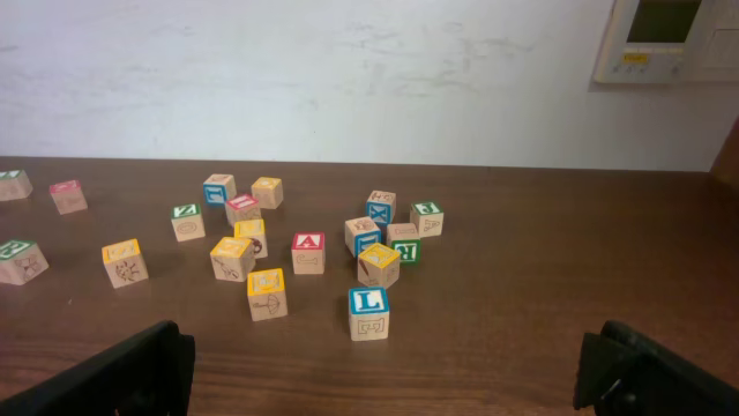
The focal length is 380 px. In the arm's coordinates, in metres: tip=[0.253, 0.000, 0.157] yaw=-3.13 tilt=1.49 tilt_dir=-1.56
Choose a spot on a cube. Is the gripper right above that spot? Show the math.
Cube: pixel (367, 298)
Going straight down, the gripper lands: below the picture
Error right in the picture ≈ 0.001 m
Error up in the picture ≈ 0.164 m
Picture right, in the arm's axes = (cos(yaw), sin(yaw)) = (cos(-3.13), sin(-3.13)) = (-1.000, -0.012)
Picture up, in the arm's axes = (-sin(yaw), cos(yaw)) = (0.012, -1.000)
Move = error right × picture right + error up × picture up = 0.001 × (-1.000, -0.012) + 0.164 × (0.012, -1.000) = (0.001, -0.164) m
Goal = tip + move = (0.253, 0.000) + (0.001, -0.164) = (0.254, -0.164) m
Distance to move = √(0.001² + (-0.164)²) = 0.164 m
Lined up (within 0.02 m)? 0.164 ≥ 0.02, so no
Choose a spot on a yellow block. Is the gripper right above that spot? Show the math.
Yellow block: pixel (266, 282)
Going straight down, the gripper lands: below the picture
Error right in the picture ≈ -0.087 m
Error up in the picture ≈ 0.183 m
Picture right, in the arm's axes = (cos(yaw), sin(yaw)) = (cos(-3.13), sin(-3.13)) = (-1.000, -0.012)
Picture up, in the arm's axes = (-sin(yaw), cos(yaw)) = (0.012, -1.000)
Move = error right × picture right + error up × picture up = -0.087 × (-1.000, -0.012) + 0.183 × (0.012, -1.000) = (0.089, -0.182) m
Goal = tip + move = (0.253, 0.000) + (0.089, -0.182) = (0.342, -0.182) m
Distance to move = √(0.089² + (-0.182)²) = 0.203 m
Lined up (within 0.02 m)? 0.203 ≥ 0.02, so no
